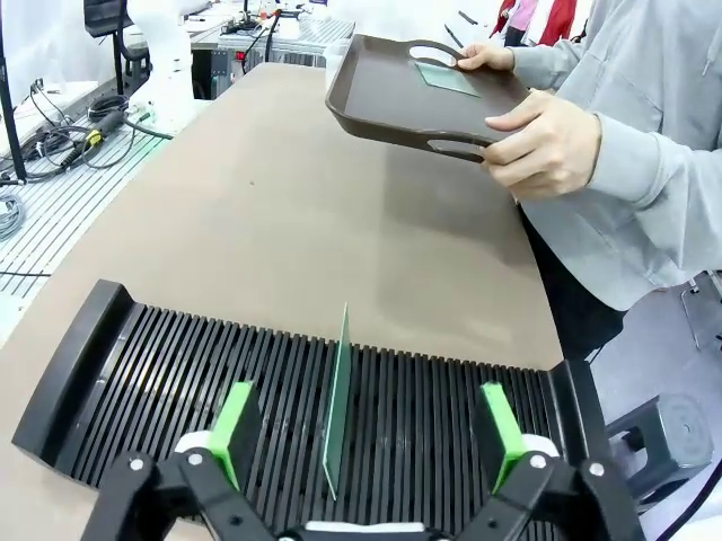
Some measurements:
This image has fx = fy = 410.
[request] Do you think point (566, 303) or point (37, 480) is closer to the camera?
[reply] Point (37, 480).
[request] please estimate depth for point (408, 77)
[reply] 535 mm.
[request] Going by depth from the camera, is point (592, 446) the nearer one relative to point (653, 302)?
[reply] Yes.
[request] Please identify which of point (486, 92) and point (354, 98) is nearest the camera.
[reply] Point (354, 98).
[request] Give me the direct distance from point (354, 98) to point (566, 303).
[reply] 426 mm.
